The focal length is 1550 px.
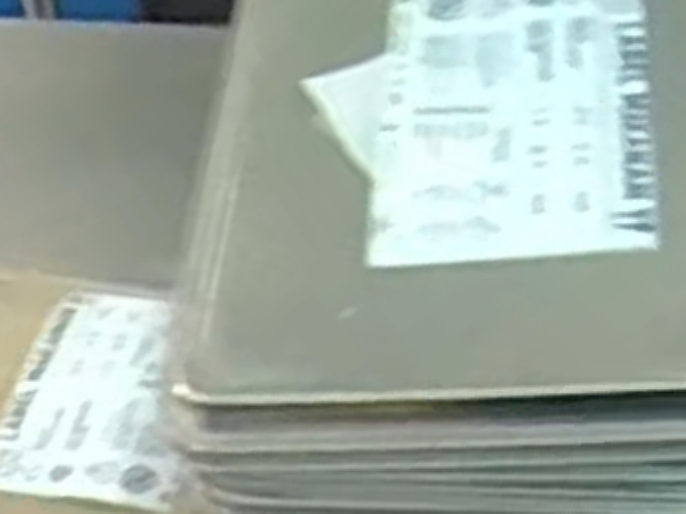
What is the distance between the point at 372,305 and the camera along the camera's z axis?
1.809ft

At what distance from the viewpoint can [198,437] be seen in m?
0.545

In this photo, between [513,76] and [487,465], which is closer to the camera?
[487,465]

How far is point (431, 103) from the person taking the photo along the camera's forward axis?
0.603 m

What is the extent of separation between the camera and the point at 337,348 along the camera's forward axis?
1.777 feet

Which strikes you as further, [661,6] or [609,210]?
[661,6]

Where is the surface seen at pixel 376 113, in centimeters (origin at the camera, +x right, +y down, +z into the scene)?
(1.3, -5.5, 60.3)

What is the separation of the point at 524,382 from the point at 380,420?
0.167 ft

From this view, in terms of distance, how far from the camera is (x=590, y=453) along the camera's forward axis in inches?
20.45

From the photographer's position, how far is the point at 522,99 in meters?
0.599

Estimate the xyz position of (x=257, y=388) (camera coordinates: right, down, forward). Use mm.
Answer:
(-29, 45, 538)

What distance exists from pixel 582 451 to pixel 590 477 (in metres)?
0.020

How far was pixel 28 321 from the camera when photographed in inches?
35.20

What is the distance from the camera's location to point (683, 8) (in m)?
0.618

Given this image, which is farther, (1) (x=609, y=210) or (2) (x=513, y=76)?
(2) (x=513, y=76)

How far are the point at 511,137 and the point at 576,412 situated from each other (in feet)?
0.404

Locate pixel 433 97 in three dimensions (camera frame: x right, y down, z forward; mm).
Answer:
(35, -62, 605)

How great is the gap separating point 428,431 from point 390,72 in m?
0.160

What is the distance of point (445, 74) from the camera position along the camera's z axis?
0.614m

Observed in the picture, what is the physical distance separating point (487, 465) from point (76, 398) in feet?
1.181

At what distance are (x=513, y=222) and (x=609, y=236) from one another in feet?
0.119
